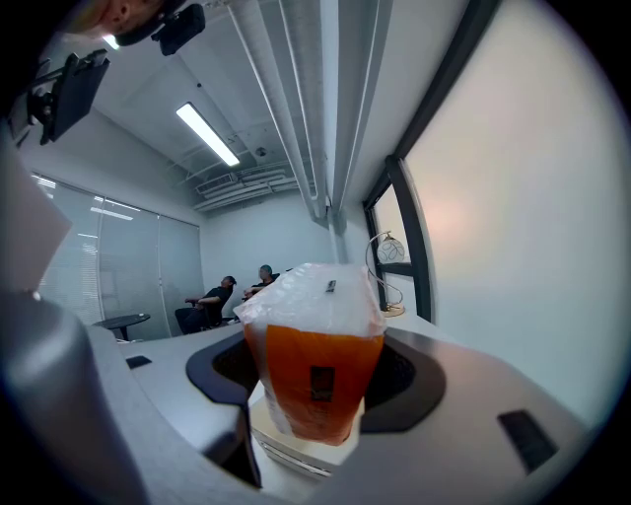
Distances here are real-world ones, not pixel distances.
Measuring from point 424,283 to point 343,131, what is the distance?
4.154ft

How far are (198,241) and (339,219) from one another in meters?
3.202

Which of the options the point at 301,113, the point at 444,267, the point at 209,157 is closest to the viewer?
the point at 444,267

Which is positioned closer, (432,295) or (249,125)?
(432,295)

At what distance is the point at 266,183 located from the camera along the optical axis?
263.2 centimetres

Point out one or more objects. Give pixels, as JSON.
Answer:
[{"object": "tissue pack", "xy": [315, 317]}, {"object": "pale holder", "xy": [296, 446]}]

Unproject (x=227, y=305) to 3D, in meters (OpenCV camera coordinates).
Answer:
(-1.957, 1.211, 2.950)

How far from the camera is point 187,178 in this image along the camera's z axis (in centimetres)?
220.5

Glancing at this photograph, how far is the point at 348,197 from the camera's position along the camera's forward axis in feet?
5.601

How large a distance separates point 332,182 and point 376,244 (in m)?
0.935

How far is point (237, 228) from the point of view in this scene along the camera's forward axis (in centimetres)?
310.1

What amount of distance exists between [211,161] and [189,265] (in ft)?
7.227

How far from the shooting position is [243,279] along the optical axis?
117.31 inches

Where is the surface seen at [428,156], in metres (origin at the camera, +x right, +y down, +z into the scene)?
(0.674, -0.563, 0.665)

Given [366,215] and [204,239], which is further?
[204,239]

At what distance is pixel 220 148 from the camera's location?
160.1 centimetres

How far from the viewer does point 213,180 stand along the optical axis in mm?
2471

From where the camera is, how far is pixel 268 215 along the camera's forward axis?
10.128 ft
